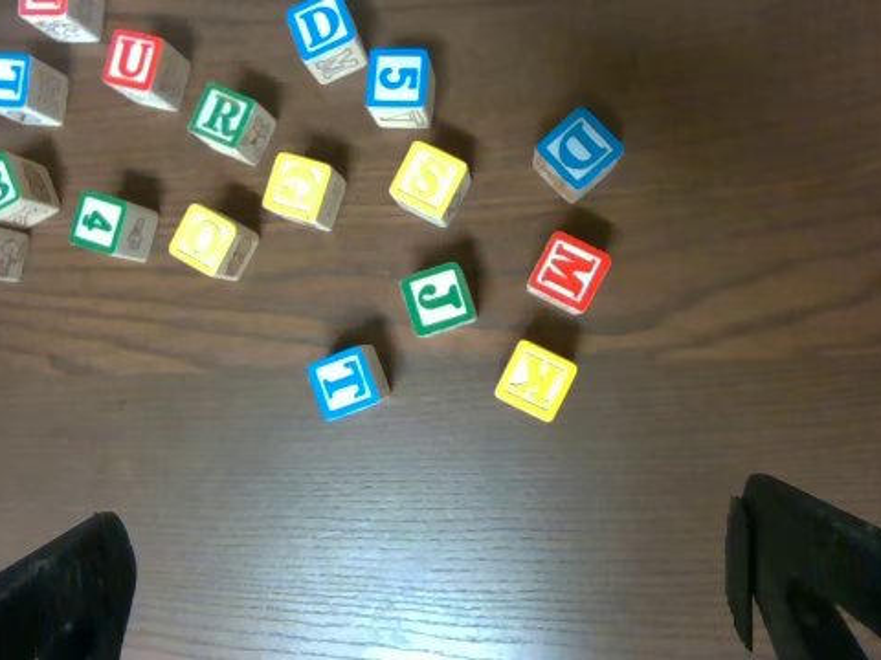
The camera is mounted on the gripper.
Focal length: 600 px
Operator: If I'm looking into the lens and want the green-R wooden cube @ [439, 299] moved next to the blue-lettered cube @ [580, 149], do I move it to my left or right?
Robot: Left.
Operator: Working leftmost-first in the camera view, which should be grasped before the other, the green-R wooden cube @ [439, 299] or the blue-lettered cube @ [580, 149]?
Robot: The green-R wooden cube.
